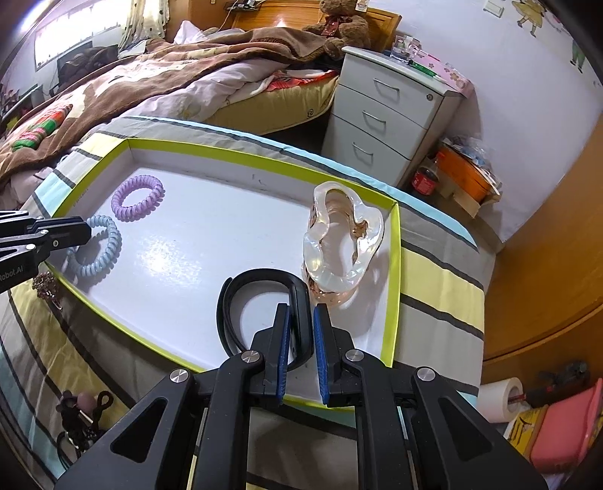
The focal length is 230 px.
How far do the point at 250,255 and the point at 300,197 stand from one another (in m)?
0.07

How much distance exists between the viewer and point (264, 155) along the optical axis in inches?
8.87

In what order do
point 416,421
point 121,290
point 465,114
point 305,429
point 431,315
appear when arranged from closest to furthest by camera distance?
1. point 416,421
2. point 305,429
3. point 121,290
4. point 431,315
5. point 465,114

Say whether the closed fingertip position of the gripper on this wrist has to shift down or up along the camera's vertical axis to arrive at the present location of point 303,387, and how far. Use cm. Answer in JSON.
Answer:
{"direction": "down", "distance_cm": 4.2}

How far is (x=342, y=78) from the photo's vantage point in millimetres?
687

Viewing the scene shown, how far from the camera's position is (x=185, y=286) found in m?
0.14

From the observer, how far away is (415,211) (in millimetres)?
219

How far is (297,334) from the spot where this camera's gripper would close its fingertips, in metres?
0.01

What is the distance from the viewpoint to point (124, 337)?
114 mm

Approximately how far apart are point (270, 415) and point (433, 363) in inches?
4.72

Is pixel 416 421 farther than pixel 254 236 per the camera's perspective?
No

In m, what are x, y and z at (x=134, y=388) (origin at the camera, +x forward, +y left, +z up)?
(0.099, 0.104, -0.085)

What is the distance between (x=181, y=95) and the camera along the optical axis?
425 mm

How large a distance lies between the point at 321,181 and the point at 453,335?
166 millimetres

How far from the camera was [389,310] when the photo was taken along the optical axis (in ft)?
0.42

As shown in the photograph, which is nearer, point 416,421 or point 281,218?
point 416,421

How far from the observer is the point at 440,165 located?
798mm

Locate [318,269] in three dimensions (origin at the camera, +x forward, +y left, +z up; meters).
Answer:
(0.122, -0.010, -0.008)

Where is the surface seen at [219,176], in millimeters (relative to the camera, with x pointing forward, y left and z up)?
(192, 72, 69)

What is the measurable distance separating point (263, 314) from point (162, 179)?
0.532 feet

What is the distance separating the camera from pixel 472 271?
7.47 inches

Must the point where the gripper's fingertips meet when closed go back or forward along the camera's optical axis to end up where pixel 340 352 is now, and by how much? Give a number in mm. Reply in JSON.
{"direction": "back", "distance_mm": 49}

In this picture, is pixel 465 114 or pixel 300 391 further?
pixel 465 114

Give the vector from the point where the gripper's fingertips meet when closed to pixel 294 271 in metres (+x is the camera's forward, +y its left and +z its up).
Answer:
(0.031, 0.005, 0.024)

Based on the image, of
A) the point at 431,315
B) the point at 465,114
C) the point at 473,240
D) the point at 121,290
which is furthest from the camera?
the point at 465,114

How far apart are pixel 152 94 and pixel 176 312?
64.1cm

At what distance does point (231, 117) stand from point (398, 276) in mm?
695
